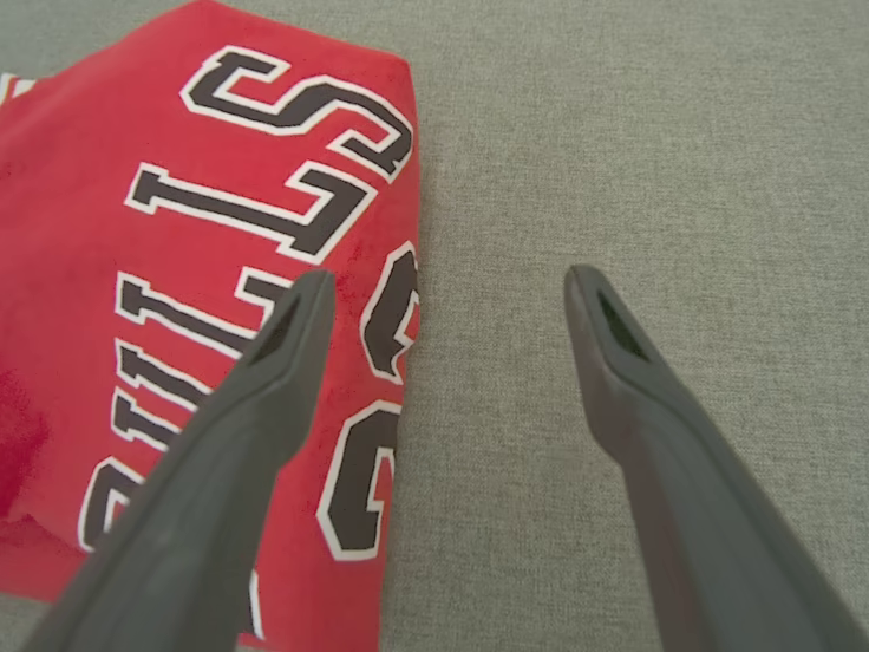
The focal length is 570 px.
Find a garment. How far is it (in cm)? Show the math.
Position in the image: (99, 213)
Opposite edges: (49, 598), (145, 26)
Size in pixels = √((145 - 49)² + (598 - 26)²) = 580 px
Real size ≈ 17.2 cm
Distance from the camera = focal length · real size / size in pixels = 570 · 17.2 / 580 = 16.9 cm
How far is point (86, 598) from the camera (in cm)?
5.5
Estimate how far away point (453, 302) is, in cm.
20.2
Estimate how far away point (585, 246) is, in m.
0.209
